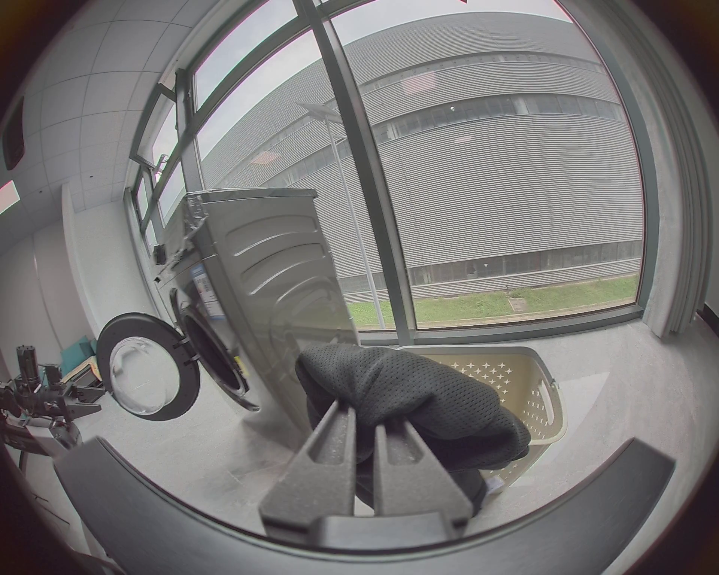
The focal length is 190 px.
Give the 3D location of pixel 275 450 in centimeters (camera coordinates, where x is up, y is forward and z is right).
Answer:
(-64.4, 57.8, -33.4)

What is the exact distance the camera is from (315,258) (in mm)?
552

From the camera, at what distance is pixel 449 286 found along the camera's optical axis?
916 millimetres

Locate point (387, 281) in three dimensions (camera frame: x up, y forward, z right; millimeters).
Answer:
(24, 853, 119)

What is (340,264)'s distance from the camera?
1.08 metres

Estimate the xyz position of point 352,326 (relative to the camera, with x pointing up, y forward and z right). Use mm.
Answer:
(-142, 684, -29)

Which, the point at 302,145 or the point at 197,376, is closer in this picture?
the point at 197,376

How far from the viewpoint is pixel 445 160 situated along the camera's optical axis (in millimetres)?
706

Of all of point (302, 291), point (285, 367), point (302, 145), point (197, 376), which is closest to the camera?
point (285, 367)

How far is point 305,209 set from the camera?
0.53 metres

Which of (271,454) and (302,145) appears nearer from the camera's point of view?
(271,454)

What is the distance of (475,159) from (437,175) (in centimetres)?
17.9

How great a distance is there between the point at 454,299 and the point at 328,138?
1.03 meters

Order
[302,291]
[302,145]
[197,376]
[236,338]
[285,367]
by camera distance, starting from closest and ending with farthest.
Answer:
[236,338]
[285,367]
[302,291]
[197,376]
[302,145]

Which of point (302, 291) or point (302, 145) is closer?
point (302, 291)

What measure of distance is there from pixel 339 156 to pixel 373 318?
35.56 inches

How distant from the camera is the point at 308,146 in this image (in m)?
0.88

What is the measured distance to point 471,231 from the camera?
784mm

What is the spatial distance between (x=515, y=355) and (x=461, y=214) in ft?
2.09

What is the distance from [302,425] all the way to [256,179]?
4.493 feet

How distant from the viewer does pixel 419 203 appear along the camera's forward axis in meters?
0.82

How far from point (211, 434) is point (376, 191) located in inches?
53.95

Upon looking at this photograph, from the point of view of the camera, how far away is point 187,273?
31.8 cm
